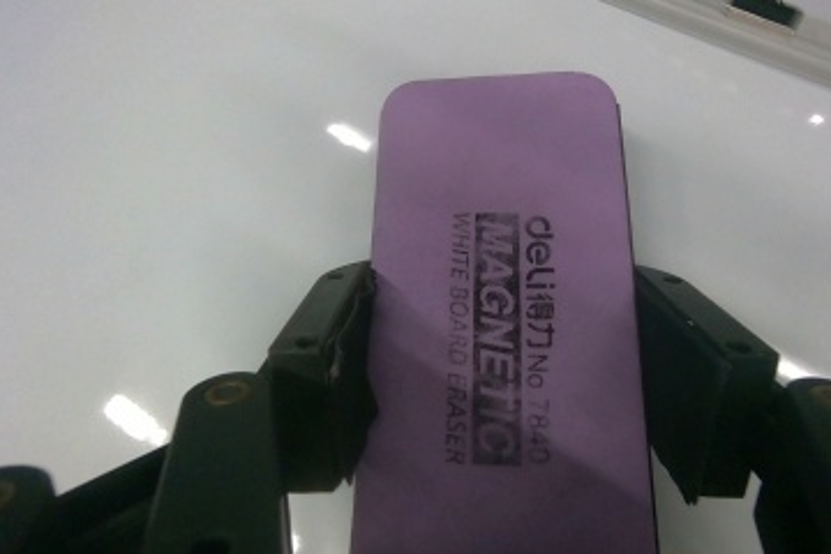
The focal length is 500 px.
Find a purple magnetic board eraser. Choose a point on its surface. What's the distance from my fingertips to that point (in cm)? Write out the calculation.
Where the fingertips would meet: at (486, 315), depth ≈ 11.2 cm
Purple magnetic board eraser: at (504, 467), depth ≈ 7.8 cm
Forward = object depth − fingertip depth = 7.8 − 11.2 = -3.4 cm
Right of the fingertips ≈ 0.0 cm
Down from the fingertips ≈ 2.1 cm
Straight-line distance = √(forward² + right² + down²) = √((-3.4)² + 0.0² + 2.1²) = 4.0 cm
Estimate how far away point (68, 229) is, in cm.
13.9
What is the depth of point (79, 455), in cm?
12.2
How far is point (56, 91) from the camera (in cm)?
15.3
